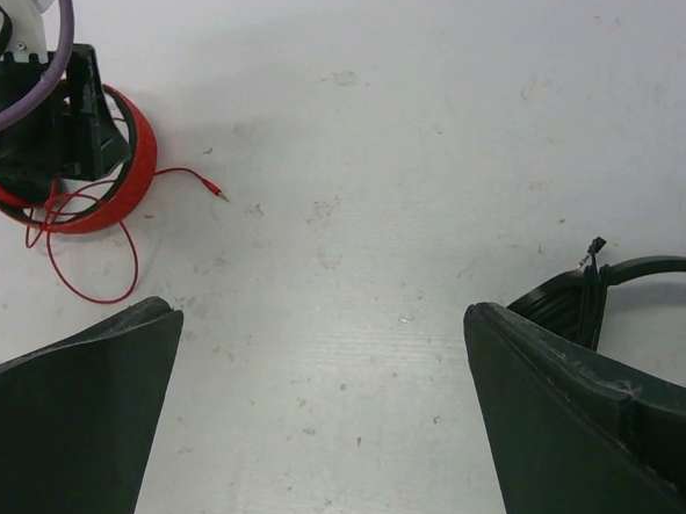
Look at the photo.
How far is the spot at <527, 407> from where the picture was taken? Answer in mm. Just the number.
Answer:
106
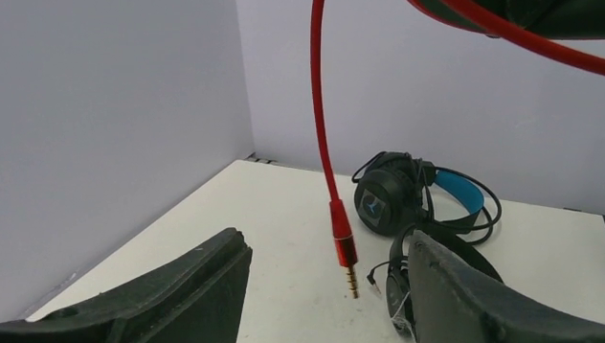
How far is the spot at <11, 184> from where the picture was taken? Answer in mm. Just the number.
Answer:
509
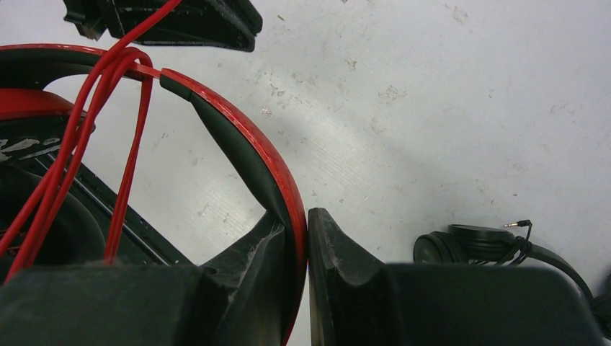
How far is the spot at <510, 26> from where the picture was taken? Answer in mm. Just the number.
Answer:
415
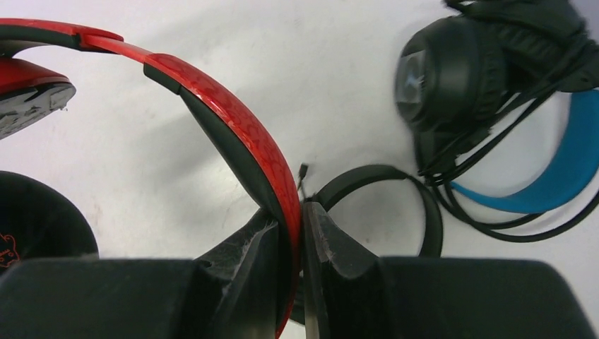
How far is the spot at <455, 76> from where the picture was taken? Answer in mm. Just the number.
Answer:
224
